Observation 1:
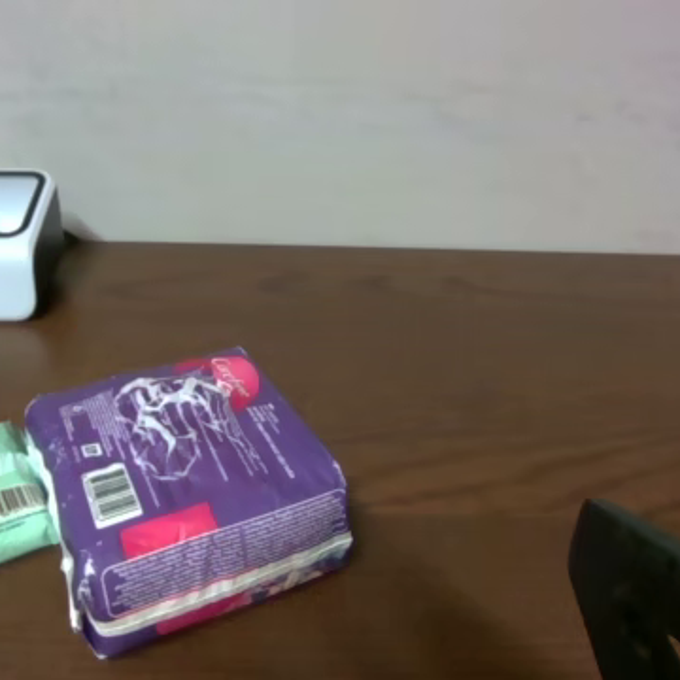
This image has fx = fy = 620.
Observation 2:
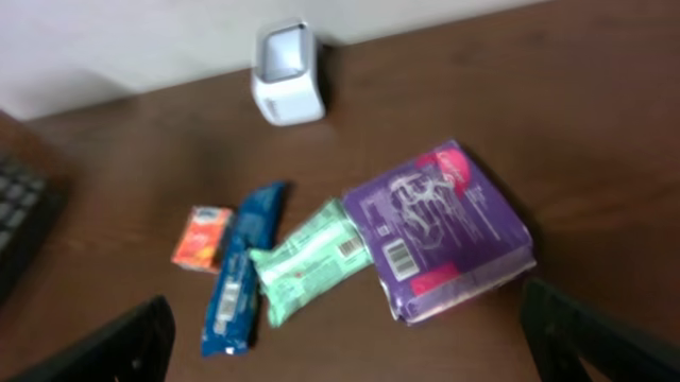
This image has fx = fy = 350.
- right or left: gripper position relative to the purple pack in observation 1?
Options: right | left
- right
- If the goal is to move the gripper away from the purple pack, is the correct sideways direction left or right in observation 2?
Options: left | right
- left
